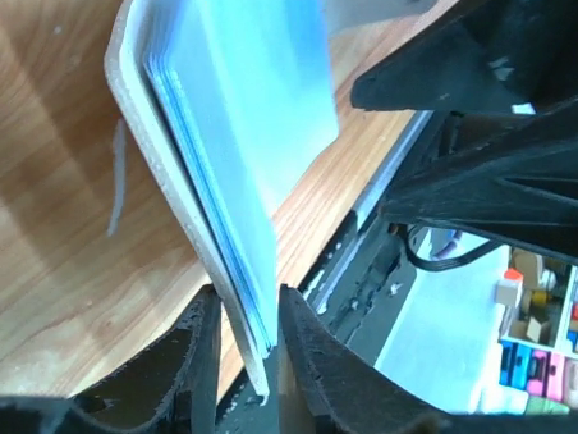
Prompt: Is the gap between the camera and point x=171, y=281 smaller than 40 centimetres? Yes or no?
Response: yes

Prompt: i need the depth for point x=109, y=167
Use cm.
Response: approximately 15.4 centimetres

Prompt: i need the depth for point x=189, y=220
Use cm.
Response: approximately 12.0 centimetres

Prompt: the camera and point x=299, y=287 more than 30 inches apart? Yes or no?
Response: no

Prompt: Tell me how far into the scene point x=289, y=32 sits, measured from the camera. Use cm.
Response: approximately 21.0 centimetres

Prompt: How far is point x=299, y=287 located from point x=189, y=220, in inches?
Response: approximately 6.3 inches

